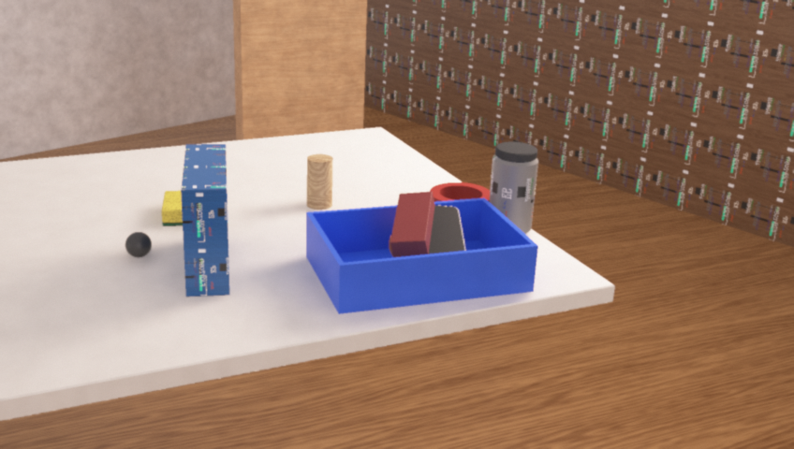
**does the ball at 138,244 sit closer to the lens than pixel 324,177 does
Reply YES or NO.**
YES

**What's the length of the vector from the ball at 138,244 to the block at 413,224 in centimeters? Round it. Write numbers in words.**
forty-two centimetres

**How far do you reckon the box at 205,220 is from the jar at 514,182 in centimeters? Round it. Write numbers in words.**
fifty-three centimetres

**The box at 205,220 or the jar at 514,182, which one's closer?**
the box

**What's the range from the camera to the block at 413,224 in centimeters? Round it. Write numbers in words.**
one hundred thirty-nine centimetres

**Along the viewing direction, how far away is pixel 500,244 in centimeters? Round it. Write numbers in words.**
one hundred forty-eight centimetres

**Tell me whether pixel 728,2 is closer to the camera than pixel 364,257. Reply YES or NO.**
NO

